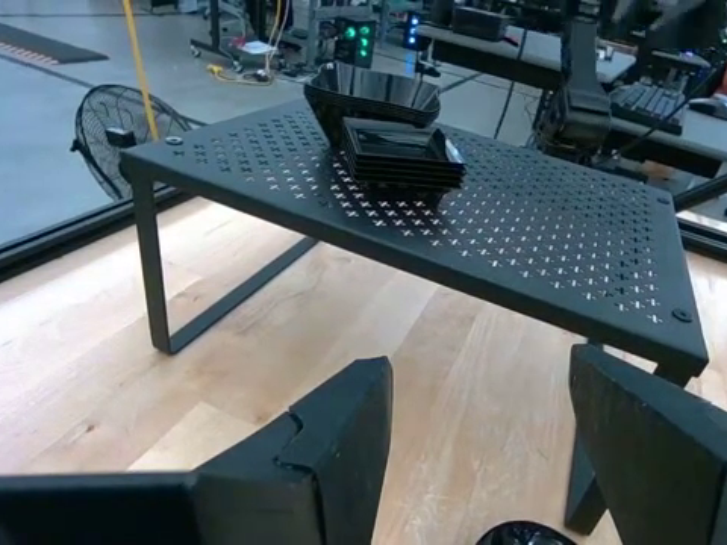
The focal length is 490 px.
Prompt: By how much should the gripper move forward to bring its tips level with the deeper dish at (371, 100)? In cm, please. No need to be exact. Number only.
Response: 24

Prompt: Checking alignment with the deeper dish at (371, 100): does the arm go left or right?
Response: left

